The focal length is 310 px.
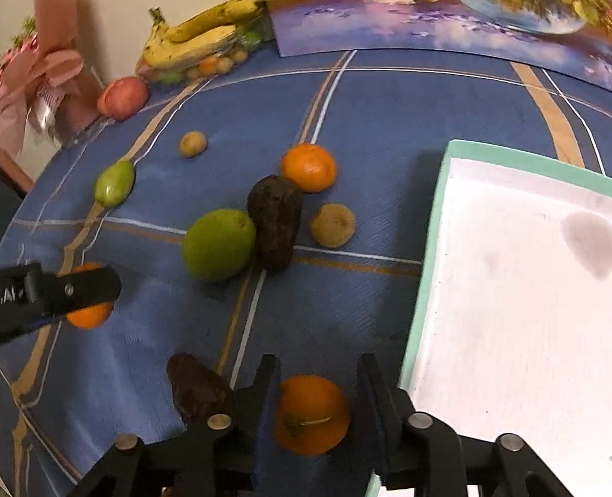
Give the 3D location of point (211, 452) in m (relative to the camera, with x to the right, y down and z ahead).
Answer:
(-0.023, 0.047, 0.058)

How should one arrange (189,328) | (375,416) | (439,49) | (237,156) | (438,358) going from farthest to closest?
(439,49) > (237,156) > (189,328) > (438,358) > (375,416)

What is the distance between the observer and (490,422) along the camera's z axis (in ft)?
0.353

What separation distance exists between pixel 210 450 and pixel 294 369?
0.304 ft

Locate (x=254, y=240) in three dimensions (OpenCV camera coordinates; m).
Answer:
(-0.028, -0.005, 0.170)

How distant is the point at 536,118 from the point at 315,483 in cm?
30.7

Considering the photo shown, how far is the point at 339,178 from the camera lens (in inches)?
8.24

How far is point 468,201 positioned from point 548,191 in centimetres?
6.1

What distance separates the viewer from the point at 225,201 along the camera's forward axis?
0.228 metres

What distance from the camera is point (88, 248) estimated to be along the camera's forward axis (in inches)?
10.07

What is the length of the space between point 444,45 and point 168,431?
45.0cm

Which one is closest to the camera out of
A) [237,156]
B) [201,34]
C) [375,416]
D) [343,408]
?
[375,416]

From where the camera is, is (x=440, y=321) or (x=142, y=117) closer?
(x=440, y=321)

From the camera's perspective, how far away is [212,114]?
1.023ft

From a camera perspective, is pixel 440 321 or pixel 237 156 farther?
pixel 237 156

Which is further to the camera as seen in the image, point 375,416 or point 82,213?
point 82,213

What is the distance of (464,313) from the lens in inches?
5.48

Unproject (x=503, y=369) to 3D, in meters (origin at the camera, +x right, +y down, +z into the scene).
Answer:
(0.096, 0.056, 0.119)

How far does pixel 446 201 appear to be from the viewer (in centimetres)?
17.2

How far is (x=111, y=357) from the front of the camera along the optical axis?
0.182 metres

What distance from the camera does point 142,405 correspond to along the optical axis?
157mm

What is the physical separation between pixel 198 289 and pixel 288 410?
0.115 meters
